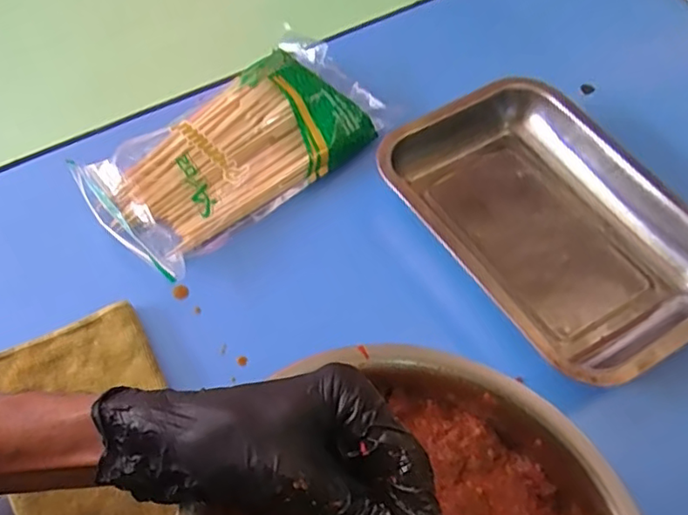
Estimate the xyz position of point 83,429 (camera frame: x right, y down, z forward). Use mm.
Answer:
(-122, 80, 250)

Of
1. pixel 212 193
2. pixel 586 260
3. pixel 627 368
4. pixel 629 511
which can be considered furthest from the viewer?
pixel 586 260

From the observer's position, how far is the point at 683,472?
1.494ft

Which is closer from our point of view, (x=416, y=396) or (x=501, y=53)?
(x=416, y=396)

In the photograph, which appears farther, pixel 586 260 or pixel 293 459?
pixel 586 260

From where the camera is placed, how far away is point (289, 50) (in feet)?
1.97

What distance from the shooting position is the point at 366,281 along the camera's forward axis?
557 mm

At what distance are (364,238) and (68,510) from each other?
13.00 inches

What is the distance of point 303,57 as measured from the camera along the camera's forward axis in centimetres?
58.7

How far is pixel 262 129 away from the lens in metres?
0.53

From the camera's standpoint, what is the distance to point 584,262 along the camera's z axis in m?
0.55

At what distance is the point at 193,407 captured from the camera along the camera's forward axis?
24.7 cm

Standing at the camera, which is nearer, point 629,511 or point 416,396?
point 629,511

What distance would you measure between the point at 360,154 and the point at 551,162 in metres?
0.17

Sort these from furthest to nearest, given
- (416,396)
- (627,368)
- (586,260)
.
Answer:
(586,260), (627,368), (416,396)

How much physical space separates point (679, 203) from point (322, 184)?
10.91 inches

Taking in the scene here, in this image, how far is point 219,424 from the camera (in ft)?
0.79

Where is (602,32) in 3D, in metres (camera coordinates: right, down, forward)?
(0.257, -0.228, 0.735)

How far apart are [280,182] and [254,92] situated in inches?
3.39

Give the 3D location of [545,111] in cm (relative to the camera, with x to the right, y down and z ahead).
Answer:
(16.5, -12.2, 58.7)

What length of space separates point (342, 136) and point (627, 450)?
330 millimetres

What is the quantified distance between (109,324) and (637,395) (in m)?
0.40

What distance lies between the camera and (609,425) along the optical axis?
468mm
